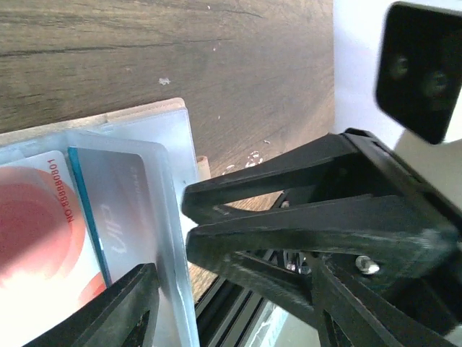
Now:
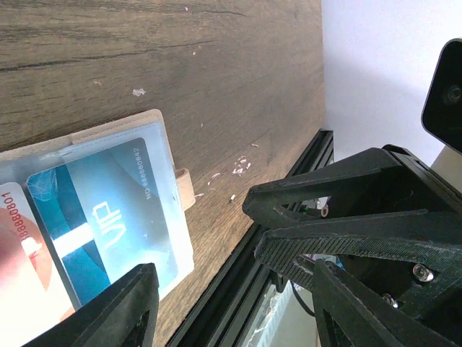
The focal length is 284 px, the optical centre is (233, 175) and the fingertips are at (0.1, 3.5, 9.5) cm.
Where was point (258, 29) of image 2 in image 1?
[272, 31]
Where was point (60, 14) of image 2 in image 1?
[100, 5]
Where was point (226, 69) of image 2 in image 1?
[242, 66]
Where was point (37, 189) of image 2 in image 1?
[77, 160]
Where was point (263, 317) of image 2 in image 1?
[270, 312]
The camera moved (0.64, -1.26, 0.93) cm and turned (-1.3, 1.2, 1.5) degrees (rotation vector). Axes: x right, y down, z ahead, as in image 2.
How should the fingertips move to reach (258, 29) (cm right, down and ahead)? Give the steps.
Match in image 1: (272, 31)
Lens distortion: small
Without the rotation = (272, 31) rotated by (1.3, -1.2, -1.5) degrees = (262, 22)
Disparity in y = 22 - 29 = -7 px, too small to triangulate
Depth ≈ 28.2 cm
Right of the camera ≈ 2.4 cm
Down from the camera ≈ -14.7 cm
From the fingertips = (right, down, depth) - fingertips = (2.4, -14.7, 28.2) - (0.1, 3.5, 9.5) = (2.3, -18.2, 18.7) cm
Would closing now pinch that exact spot? no
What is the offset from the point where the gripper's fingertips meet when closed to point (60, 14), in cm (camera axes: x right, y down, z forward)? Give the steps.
Match in image 1: (100, 5)
Lens distortion: small
Without the rotation = (100, 5) rotated by (1.3, -1.2, -1.5) degrees = (86, -2)
Disparity in x = 86 - 60 = 26 px
Pixels from centre = 86 - 233 = -147 px
Depth = (focal length * move right - pixels from centre * move ahead) / disparity = (284 * 0.64 - (-147) * 0.93) / 26 = (181.76 - (-136.71)) / 26 = 318.47 / 26 = 12.2 cm
Right of the camera ≈ -7.5 cm
Down from the camera ≈ -7.0 cm
From the fingertips = (right, down, depth) - fingertips = (-7.5, -7.0, 12.2) - (0.1, 3.5, 9.5) = (-7.6, -10.5, 2.7) cm
Would closing now pinch that exact spot? no
